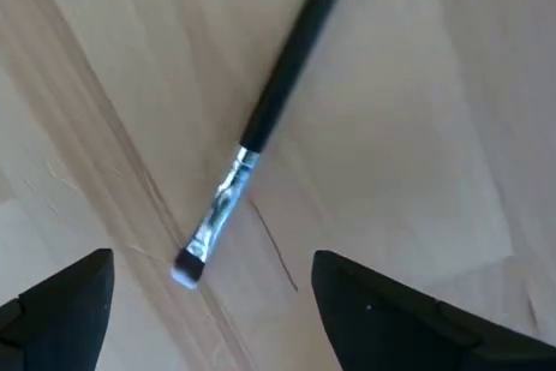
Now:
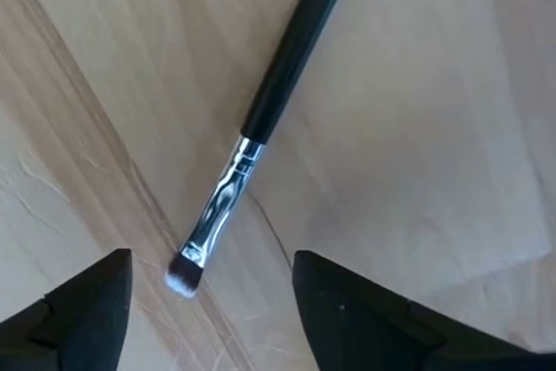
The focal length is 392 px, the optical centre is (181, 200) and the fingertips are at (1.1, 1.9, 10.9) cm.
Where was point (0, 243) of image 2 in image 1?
[25, 237]
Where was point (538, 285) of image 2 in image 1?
[503, 285]
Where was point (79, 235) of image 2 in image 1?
[97, 233]
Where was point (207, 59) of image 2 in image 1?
[211, 77]
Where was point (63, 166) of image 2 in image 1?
[84, 170]
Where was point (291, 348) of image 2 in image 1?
[284, 340]
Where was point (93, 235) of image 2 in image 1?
[108, 233]
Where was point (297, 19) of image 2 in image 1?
[293, 39]
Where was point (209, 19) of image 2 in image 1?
[212, 41]
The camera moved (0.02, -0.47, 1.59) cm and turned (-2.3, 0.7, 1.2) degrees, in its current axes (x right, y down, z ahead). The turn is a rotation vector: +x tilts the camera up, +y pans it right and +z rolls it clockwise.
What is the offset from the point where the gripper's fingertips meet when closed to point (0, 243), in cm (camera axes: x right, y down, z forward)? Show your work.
Match in image 1: (25, 237)
Lens distortion: small
Corrected for the turn = (25, 237) rotated by (2.3, -0.7, -1.2) degrees = (21, 225)
Shift in x = 21 - 0 = 21 px
Pixels from centre = 21 - 181 = -160 px
Depth = (focal length * move right - pixels from centre * move ahead) / shift = (392 * 0.02 - (-160) * 1.59) / 21 = (7.84 - (-254.4)) / 21 = 262.24 / 21 = 12.5 cm
Right of the camera = (x - centre x) * depth / focal length = (0 - 181) * 12.5 / 392 = -5.8 cm
Down from the camera = (y - centre y) * depth / focal length = (243 - 200) * 12.5 / 392 = 1.4 cm
From the fingertips = (right, down, depth) - fingertips = (-5.8, 1.4, 12.5) - (1.1, 1.9, 10.9) = (-6.9, -0.5, 1.6) cm
Would the fingertips close on that exact spot? no
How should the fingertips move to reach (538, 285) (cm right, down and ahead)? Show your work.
Match in image 1: (503, 285)
Lens distortion: small
Corrected for the turn = (503, 285) rotated by (2.3, -0.7, -1.2) degrees = (494, 261)
Shift in x = 494 - 538 = -44 px
Pixels from centre = 494 - 181 = 313 px
Depth = (focal length * move right - pixels from centre * move ahead) / shift = (392 * 0.02 - 313 * 1.59) / (-44) = (7.84 - 497.67) / (-44) = -489.83 / (-44) = 11.1 cm
Right of the camera ≈ 10.3 cm
Down from the camera ≈ 2.4 cm
From the fingertips = (right, down, depth) - fingertips = (10.3, 2.4, 11.1) - (1.1, 1.9, 10.9) = (9.2, 0.5, 0.2) cm
Would the fingertips close on that exact spot? no
